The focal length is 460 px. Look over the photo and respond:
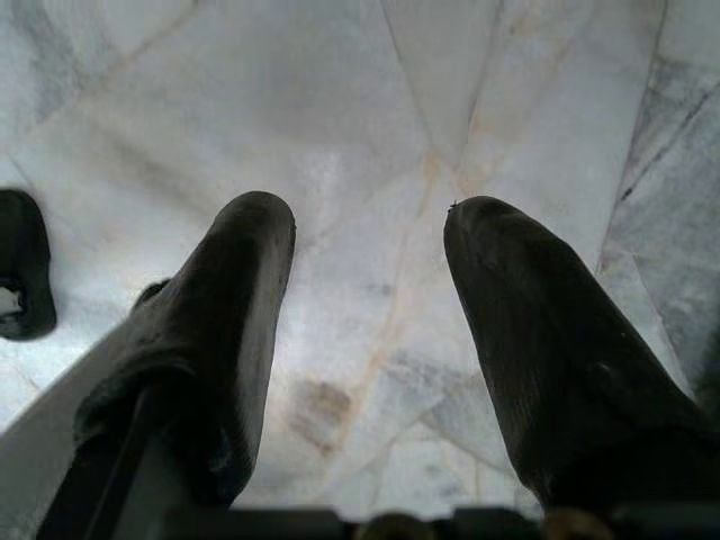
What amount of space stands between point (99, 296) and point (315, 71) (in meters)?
0.411

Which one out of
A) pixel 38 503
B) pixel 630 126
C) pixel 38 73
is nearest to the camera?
pixel 38 503

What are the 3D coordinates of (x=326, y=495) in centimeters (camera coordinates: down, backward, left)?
(36.4, -70.3, 5.1)

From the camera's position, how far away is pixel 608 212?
27.10 inches

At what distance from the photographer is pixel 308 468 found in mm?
699

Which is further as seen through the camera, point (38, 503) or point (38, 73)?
point (38, 73)

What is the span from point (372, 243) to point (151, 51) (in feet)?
1.222

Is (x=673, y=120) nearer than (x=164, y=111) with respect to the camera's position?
No

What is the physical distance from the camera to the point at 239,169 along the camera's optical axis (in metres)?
0.594

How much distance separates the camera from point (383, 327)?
67.0cm

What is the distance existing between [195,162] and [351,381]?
0.385 metres

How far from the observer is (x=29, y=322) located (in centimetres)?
56.4

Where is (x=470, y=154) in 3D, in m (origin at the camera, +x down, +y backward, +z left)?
(-0.152, -0.634, -0.156)

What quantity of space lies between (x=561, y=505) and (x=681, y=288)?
2.608 ft

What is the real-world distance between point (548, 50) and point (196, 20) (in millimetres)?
473

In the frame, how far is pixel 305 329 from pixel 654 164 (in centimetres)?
58.4

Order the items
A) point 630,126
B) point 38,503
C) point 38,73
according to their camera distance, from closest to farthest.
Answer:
point 38,503
point 38,73
point 630,126

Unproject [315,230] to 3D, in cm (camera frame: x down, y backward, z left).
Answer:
(-4.6, -62.5, 6.1)

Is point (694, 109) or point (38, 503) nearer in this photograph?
point (38, 503)

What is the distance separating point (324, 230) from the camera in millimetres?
626

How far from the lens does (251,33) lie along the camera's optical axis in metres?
0.571

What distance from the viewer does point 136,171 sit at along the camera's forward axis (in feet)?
1.893

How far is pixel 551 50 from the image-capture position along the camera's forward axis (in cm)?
63.1
